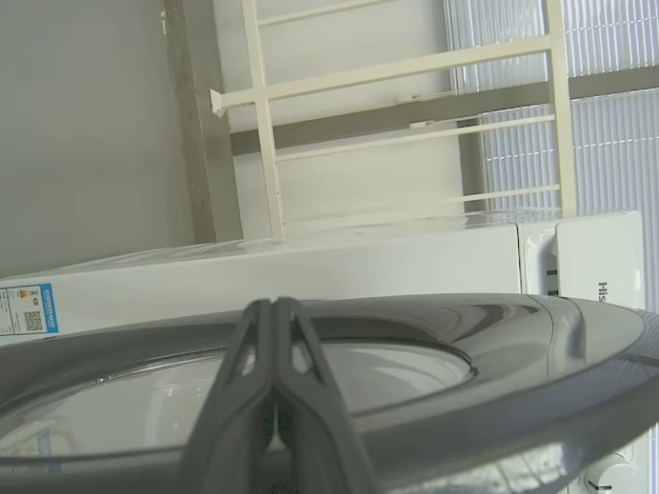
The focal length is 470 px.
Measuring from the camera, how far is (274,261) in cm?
49.8

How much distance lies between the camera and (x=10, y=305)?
1.880 ft

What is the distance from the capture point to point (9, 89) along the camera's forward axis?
63.5 cm

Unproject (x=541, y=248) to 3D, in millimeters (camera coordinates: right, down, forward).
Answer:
(205, 2, 470)

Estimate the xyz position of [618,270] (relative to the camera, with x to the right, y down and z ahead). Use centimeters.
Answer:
(28.5, 2.4, 48.2)

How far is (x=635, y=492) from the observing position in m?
0.488

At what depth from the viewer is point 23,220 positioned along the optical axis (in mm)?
645

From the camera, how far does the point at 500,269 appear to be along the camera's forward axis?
47.2cm

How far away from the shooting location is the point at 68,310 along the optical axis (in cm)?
55.5

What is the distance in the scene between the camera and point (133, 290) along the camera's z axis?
534mm

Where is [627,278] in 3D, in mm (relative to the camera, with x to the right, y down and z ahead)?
(294, 31, 483)

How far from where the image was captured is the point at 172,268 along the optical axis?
0.520m
